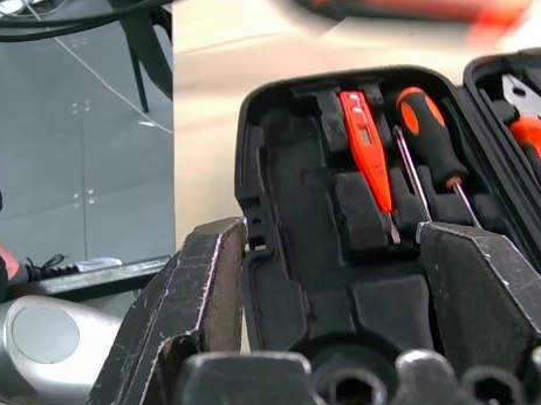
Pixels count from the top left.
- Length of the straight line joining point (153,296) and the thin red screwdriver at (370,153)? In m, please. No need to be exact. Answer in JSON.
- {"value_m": 0.22}
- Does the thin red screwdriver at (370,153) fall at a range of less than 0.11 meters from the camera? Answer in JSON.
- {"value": false}
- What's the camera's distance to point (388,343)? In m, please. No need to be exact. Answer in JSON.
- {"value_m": 0.19}
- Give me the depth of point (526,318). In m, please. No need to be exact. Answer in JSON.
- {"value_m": 0.06}
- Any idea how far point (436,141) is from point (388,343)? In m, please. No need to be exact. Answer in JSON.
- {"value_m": 0.13}
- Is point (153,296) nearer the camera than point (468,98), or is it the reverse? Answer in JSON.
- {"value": "point (153,296)"}
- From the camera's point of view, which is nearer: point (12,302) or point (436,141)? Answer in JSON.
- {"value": "point (436,141)"}
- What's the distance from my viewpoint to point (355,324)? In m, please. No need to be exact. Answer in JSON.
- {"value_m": 0.20}
